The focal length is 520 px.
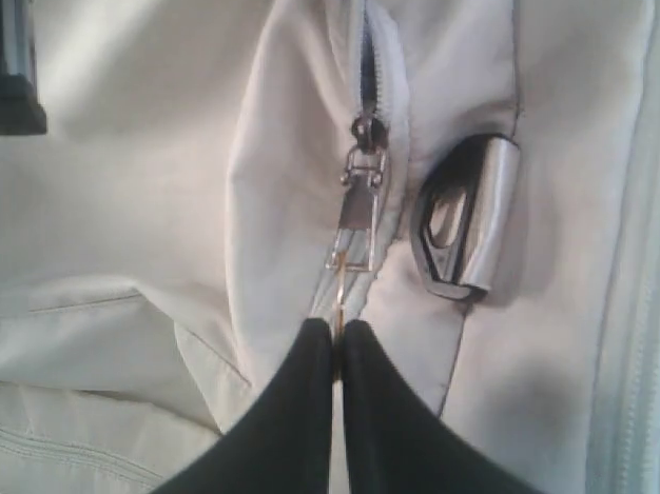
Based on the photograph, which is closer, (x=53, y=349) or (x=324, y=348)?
(x=324, y=348)

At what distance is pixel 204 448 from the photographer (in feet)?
0.834

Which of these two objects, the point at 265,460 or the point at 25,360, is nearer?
the point at 265,460

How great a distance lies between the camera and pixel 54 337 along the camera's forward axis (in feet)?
0.855

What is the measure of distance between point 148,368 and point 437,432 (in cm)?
21.4

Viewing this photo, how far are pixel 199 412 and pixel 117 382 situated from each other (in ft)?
0.147

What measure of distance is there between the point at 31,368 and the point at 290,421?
0.785 feet

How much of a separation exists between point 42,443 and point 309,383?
0.259m

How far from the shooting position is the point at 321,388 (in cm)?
8.8

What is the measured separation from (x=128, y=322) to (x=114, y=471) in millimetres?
80

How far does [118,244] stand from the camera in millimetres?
256

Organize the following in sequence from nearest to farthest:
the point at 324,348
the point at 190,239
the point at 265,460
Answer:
the point at 265,460, the point at 324,348, the point at 190,239

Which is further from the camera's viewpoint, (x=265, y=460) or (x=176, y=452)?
(x=176, y=452)

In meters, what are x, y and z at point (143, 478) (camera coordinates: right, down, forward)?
(-0.093, 0.115, 0.267)

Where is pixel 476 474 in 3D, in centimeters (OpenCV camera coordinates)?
(1.8, 2.7, 6.4)

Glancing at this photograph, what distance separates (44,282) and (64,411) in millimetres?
68

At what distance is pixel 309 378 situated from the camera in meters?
0.090

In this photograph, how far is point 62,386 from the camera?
0.271m

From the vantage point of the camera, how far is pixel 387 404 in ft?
0.271

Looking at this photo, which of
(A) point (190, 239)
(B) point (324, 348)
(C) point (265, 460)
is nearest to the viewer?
(C) point (265, 460)

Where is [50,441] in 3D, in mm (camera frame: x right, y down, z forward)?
(-148, 103, 282)

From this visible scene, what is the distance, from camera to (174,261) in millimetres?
250

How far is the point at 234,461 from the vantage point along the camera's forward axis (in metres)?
0.067
